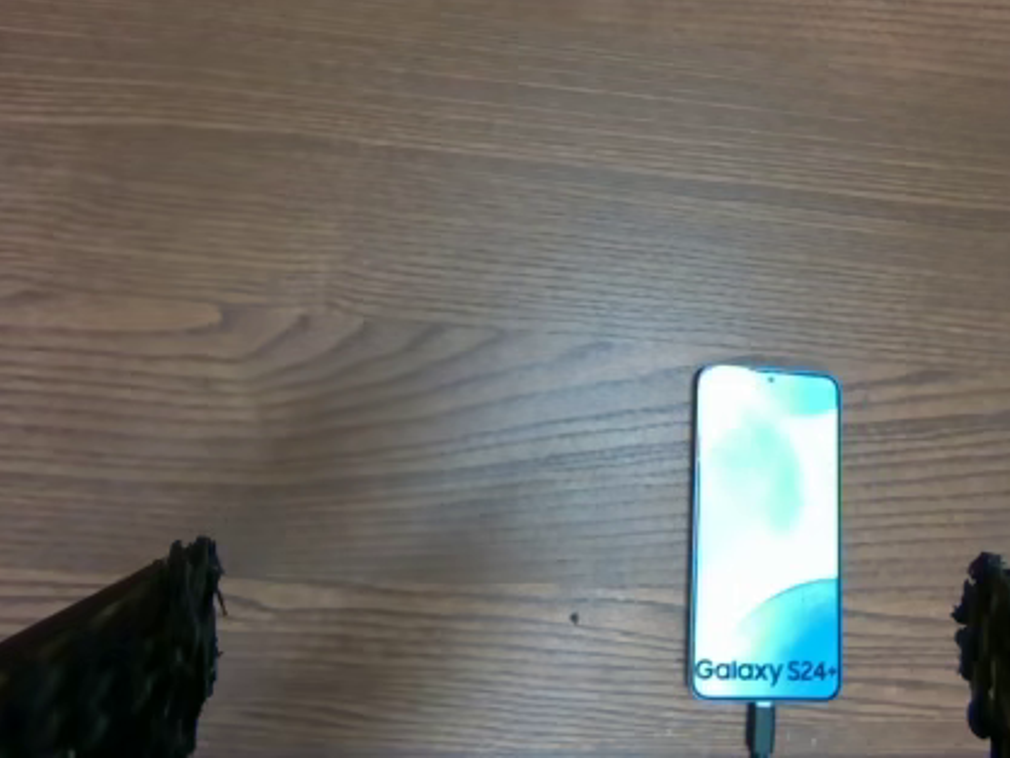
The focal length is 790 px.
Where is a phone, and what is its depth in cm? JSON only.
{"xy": [766, 640], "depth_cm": 37.2}
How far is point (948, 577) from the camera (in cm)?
40.2
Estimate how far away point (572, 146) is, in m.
0.412
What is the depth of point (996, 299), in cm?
43.7
